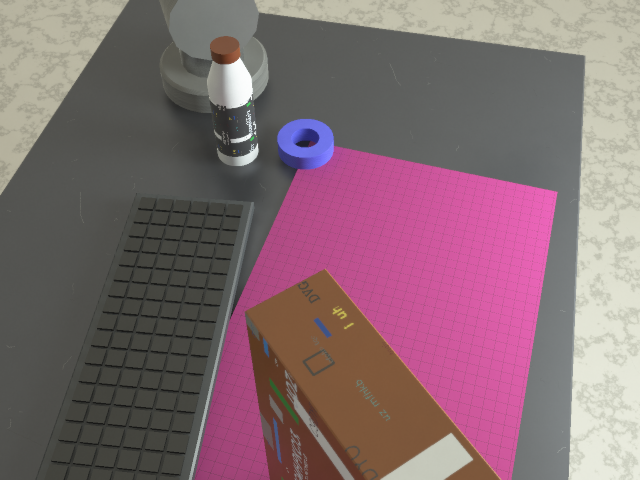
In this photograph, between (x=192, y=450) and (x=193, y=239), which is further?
(x=193, y=239)

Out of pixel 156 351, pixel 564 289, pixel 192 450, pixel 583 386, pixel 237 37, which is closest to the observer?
pixel 192 450

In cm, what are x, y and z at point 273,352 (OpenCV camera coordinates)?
(-2.5, 6.1, 42.9)

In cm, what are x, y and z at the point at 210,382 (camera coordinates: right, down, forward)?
(-9.9, 12.9, 71.7)

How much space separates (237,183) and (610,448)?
3.543 ft

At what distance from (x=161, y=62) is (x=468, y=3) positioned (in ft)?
5.880

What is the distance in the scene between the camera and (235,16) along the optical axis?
34.69 inches

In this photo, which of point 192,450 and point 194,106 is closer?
point 192,450

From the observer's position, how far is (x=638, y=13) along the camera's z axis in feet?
8.219

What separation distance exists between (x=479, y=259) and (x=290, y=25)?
454mm

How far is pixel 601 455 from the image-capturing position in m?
1.579

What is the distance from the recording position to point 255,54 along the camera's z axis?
984 mm

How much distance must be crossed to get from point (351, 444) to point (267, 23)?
79.9cm

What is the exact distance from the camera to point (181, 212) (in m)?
0.845

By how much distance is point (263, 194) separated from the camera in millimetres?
883

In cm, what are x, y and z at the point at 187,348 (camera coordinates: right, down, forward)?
(-12.3, 10.0, 73.6)

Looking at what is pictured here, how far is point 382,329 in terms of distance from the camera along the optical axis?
76.7 centimetres

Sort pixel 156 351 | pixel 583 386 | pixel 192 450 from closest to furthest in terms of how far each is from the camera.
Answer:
pixel 192 450 < pixel 156 351 < pixel 583 386

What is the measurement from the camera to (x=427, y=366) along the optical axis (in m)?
0.741

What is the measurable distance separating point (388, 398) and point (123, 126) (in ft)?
2.125

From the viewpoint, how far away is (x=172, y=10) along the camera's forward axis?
0.852m

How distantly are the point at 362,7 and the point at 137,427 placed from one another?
2084 millimetres
